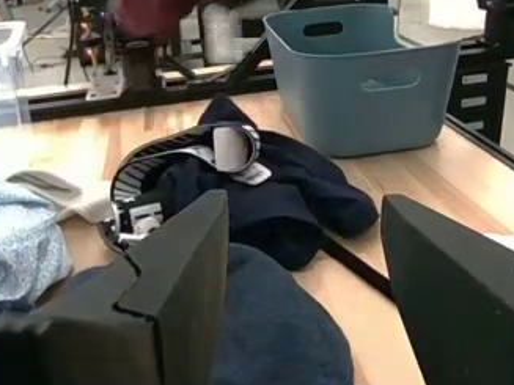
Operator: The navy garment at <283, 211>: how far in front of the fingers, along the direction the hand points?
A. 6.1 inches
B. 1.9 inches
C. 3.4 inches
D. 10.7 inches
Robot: D
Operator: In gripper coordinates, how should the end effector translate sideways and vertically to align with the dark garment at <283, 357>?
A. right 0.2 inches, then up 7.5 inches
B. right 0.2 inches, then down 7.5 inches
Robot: B
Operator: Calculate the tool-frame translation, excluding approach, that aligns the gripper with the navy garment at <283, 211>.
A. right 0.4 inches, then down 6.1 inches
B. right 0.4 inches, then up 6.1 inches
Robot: A
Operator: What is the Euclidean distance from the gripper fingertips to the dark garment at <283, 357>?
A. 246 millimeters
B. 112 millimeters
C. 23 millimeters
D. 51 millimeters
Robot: A
